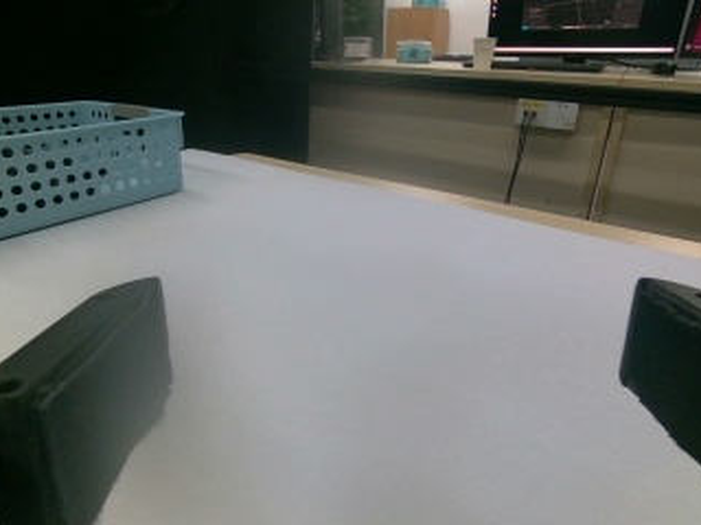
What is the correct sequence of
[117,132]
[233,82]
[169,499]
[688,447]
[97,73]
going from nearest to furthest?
[688,447]
[169,499]
[117,132]
[97,73]
[233,82]

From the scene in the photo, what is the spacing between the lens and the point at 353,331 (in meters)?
0.284

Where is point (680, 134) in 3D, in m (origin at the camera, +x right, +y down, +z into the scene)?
(0.869, -0.338, 1.243)

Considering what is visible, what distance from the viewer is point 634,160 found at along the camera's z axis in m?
1.318

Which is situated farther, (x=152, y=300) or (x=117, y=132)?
(x=117, y=132)

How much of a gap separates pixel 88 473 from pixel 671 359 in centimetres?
9.0

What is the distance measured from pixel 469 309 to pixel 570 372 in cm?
7.6

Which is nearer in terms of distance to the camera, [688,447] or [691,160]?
[688,447]

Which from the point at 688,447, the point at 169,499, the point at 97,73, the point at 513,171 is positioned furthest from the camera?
the point at 513,171

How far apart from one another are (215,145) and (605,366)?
112.8cm

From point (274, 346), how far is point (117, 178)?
29.5 cm

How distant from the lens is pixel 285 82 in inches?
53.40

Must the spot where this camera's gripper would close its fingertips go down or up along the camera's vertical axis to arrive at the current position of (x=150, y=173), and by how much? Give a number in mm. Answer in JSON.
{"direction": "up", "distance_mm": 98}

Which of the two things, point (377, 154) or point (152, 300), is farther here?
point (377, 154)

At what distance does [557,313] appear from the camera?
0.304m

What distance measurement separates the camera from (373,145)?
1.705m

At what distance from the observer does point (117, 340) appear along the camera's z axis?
0.231 feet

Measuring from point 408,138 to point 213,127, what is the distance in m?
0.703

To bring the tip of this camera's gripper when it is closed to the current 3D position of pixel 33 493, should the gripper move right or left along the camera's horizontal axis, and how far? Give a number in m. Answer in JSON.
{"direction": "left", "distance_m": 0.046}

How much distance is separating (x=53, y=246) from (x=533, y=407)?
38.1cm

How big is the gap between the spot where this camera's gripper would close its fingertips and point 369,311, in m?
0.194

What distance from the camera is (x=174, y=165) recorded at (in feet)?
1.671

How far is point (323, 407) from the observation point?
226mm

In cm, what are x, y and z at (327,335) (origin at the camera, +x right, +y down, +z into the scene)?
(-1.4, 4.3, 27.9)

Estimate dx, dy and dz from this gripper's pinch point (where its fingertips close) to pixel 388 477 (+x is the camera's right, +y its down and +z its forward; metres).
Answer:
(0.006, 0.080, 0.077)

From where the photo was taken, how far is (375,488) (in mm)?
185

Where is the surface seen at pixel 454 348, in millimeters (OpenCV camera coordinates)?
(59, 49, 269)
